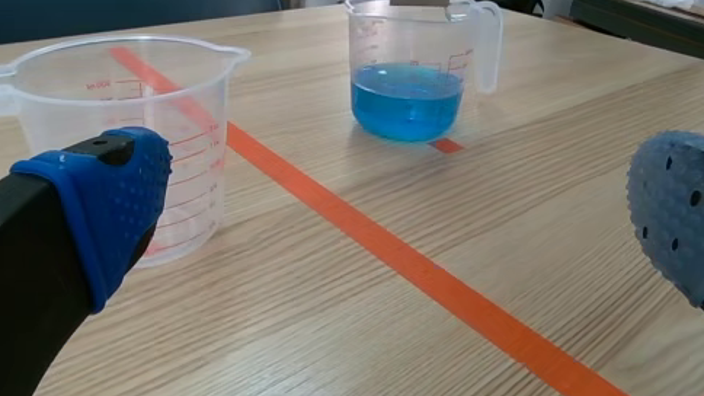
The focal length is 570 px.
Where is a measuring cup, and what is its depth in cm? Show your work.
Location: (413, 54)
Endpoints: (424, 8), (424, 140)
Span in pixels = 140 - 8 = 132 px
Real span ~ 8.9 cm
Distance from the camera = focal length * real span / span in pixels = 570 * 8.9 / 132 = 38.4 cm
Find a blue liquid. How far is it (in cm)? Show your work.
Location: (403, 102)
Endpoints: (352, 102), (460, 102)
Span in pixels = 460 - 352 = 108 px
Real span ~ 7.4 cm
Distance from the camera = focal length * real span / span in pixels = 570 * 7.4 / 108 = 39.1 cm
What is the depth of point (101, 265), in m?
0.092
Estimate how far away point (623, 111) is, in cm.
48.2
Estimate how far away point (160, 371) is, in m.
0.207
